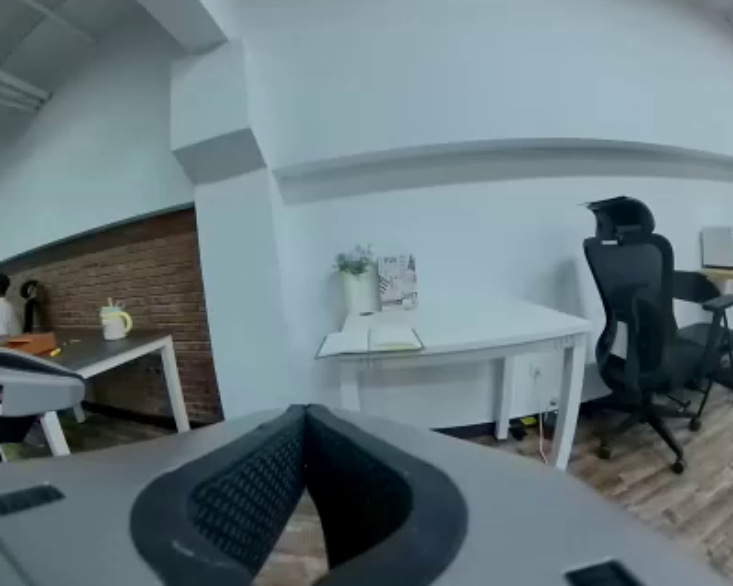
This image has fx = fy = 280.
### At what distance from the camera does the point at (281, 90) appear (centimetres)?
108.4 centimeters

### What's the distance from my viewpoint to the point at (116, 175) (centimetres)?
115.6 centimeters

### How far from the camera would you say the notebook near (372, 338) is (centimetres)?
86.5 centimeters

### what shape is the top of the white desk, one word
Rectangular

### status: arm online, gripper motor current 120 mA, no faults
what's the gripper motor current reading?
The gripper motor current is 120 mA.

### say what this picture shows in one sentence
An office with a white desk against a pale wall, a black office chair to its right, and a darker table by a brick wall on the left.

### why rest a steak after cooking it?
Resting lets the juices settle so less runs out when you cut it.

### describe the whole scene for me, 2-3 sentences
This is a wide-angle view of an office with pale walls, a section of brick on the left and a wood-look floor. A white desk holds a potted plant, a printed board and an open book, with a black office chair to its right. On the left there's a dark-topped table with a white and yellow jug, and part of a person shows at the edge.

